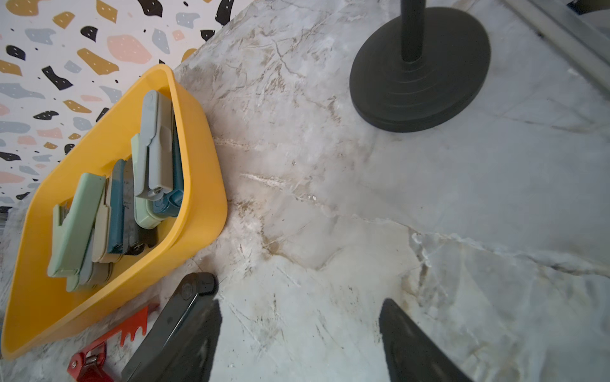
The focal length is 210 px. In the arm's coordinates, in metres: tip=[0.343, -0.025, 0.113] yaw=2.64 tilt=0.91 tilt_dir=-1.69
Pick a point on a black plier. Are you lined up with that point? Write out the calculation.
Black plier: pixel (185, 307)
Spot straight below the gripper: (352, 295)
Gap right in the picture ≈ -0.164 m
Gap up in the picture ≈ -0.016 m
Picture right, in the arm's axes = (cos(yaw), sin(yaw)) = (cos(2.64), sin(2.64)) = (-0.877, 0.481)
Picture up, in the arm's axes = (-sin(yaw), cos(yaw)) = (-0.481, -0.877)
Move = gap right × picture right + gap up × picture up = -0.164 × (-0.877, 0.481) + (-0.016) × (-0.481, -0.877) = (0.152, -0.065) m
Goal = tip + move = (0.343, -0.025) + (0.152, -0.065) = (0.495, -0.090) m
Length of the move = √(0.152² + (-0.065)²) = 0.165 m
Lined up (within 0.02 m)? 0.165 ≥ 0.02, so no
